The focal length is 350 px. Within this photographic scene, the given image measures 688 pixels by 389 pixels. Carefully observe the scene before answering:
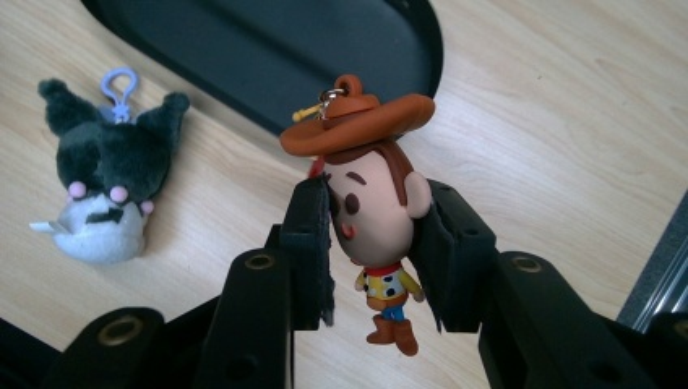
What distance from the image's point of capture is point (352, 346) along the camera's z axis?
280 mm

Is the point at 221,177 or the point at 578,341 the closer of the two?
the point at 578,341

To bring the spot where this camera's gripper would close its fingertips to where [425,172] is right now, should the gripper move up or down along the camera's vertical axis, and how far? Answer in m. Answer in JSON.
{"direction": "up", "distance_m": 0.024}

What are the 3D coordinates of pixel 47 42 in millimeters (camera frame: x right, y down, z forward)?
(-234, -120, 278)

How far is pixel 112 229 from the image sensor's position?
0.232 metres

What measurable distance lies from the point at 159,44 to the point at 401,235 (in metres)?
0.280

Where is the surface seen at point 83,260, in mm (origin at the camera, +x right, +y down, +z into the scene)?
(-173, 44, 233)

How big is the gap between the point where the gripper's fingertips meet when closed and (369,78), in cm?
20.0

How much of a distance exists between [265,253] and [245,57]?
9.78 inches

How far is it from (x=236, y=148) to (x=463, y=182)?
0.608ft

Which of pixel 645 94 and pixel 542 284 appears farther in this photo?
pixel 645 94

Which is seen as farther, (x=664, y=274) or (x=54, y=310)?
(x=664, y=274)

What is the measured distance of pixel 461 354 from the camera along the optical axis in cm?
28.3

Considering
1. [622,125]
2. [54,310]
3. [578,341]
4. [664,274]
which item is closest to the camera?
[578,341]

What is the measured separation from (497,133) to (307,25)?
7.01 inches

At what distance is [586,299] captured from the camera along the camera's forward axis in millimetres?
289

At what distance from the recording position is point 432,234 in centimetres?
8.6

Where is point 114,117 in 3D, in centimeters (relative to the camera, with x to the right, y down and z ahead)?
(-17.0, -5.7, 26.1)

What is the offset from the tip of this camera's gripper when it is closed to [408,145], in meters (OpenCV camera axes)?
(0.044, -0.046, 0.174)

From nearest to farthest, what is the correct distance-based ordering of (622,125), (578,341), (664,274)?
(578,341) → (622,125) → (664,274)

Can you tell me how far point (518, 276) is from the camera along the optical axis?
0.068 m

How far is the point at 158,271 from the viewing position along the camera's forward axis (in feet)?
0.908

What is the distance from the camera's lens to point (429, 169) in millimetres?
286

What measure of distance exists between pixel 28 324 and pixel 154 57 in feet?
0.759

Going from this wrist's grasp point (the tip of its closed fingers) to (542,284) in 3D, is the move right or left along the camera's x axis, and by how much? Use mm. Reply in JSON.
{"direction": "right", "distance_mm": 28}

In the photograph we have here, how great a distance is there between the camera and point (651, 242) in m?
0.292

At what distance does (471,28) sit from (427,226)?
0.862 ft
